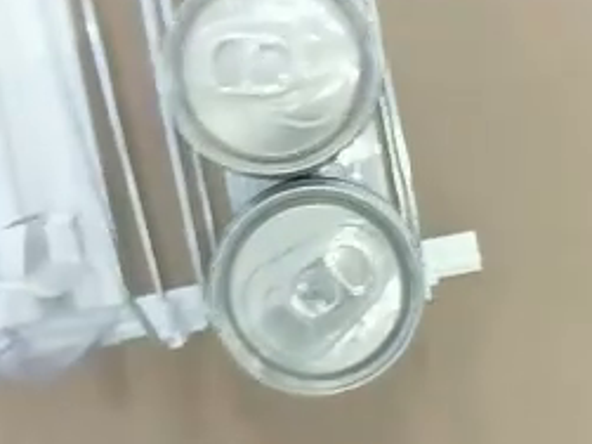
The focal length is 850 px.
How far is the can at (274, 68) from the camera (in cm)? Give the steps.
Actual span ≈ 5.3 cm
Edges: (171, 105), (371, 34)
Apparent span = √((371 − 171)² + (105 − 34)²) = 212 px
Depth = focal length × actual span / apparent span = 850 × 5.3 / 212 = 21.2 cm
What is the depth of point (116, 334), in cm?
36.5
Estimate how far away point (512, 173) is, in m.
0.348
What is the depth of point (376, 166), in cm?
34.1
